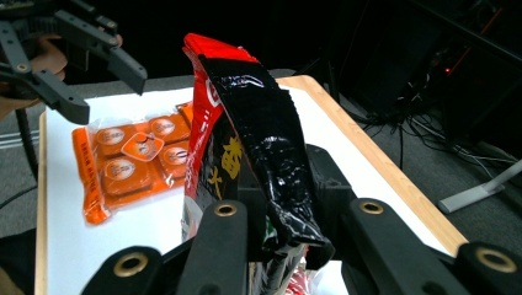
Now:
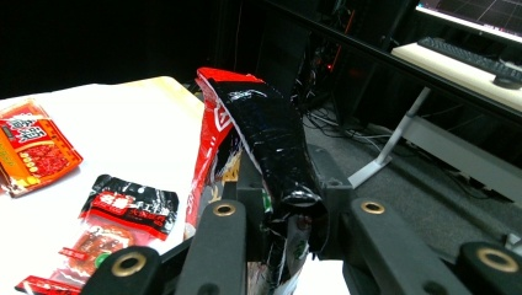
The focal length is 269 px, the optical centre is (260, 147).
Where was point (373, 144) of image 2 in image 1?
[482, 166]
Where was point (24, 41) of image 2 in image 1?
[173, 19]
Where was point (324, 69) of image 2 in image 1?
[440, 72]
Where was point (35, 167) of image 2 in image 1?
hidden
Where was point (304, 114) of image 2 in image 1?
[405, 119]
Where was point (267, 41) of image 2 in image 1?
[387, 36]
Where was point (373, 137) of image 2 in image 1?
[484, 158]
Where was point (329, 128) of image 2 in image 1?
[431, 138]
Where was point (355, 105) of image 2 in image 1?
[475, 121]
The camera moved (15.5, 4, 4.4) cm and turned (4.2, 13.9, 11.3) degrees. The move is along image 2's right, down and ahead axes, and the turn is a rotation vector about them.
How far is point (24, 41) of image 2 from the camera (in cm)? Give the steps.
Same point in image 1: (173, 19)
Lens distortion: small
Without the rotation = (173, 19) rotated by (-4.2, -13.9, -11.3) degrees = (73, 56)
Parallax in x = 73 − 24 = 49 px
Pixels from centre = 73 − 260 = -187 px
Depth = (focal length × move right − pixels from centre × move ahead) / parallax = (269 × 15.5 − (-187) × 4.4) / 49 = (4169.5 − (-822.8)) / 49 = 4992.3 / 49 = 101.9 cm
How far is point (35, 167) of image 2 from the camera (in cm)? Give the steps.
Same point in image 1: hidden, so can't triangulate
Depth ≈ 36.3 cm
